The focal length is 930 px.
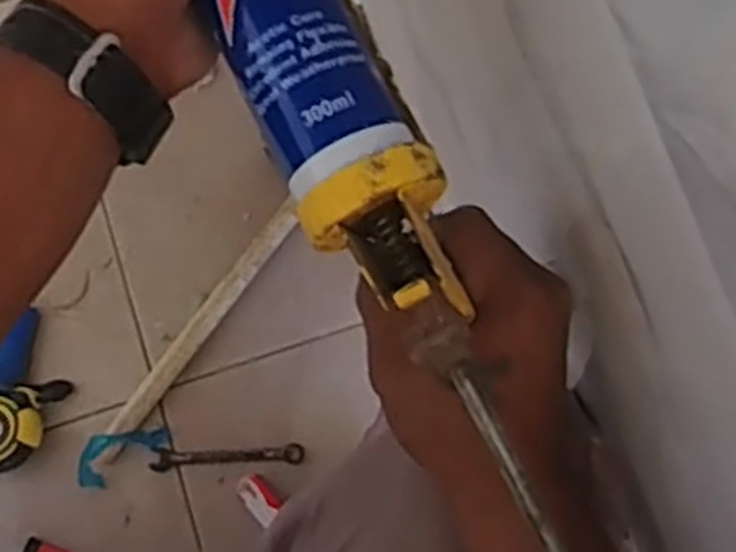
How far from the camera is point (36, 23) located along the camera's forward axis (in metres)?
0.311

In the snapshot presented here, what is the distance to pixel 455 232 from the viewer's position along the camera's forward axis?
37.1 cm

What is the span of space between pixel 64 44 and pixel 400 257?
0.133m

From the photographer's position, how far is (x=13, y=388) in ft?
2.719

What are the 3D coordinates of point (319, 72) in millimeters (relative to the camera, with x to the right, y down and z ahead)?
(-17, -70, 318)

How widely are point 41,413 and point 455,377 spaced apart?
2.043ft

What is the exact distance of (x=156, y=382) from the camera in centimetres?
83.2

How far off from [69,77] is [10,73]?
19 mm

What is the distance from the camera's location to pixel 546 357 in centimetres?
38.0

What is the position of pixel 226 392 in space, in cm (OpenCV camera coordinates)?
(-13.0, 10.7, 85.3)

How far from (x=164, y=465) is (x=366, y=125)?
599 millimetres

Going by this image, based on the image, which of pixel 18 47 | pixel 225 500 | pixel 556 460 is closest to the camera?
pixel 18 47

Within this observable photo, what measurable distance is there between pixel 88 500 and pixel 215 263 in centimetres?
24.5

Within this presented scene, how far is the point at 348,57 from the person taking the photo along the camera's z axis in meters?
0.325

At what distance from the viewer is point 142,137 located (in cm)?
33.8

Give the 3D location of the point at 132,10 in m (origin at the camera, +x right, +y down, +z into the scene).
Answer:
(-0.080, -0.090, 0.316)

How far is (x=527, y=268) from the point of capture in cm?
37.3

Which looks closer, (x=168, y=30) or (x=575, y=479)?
(x=168, y=30)

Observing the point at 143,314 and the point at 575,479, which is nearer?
the point at 575,479

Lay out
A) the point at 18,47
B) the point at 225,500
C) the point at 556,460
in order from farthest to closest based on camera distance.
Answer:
the point at 225,500, the point at 556,460, the point at 18,47

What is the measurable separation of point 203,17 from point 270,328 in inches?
21.07

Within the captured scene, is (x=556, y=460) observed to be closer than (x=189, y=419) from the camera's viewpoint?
Yes

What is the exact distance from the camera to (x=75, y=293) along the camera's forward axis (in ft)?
2.840
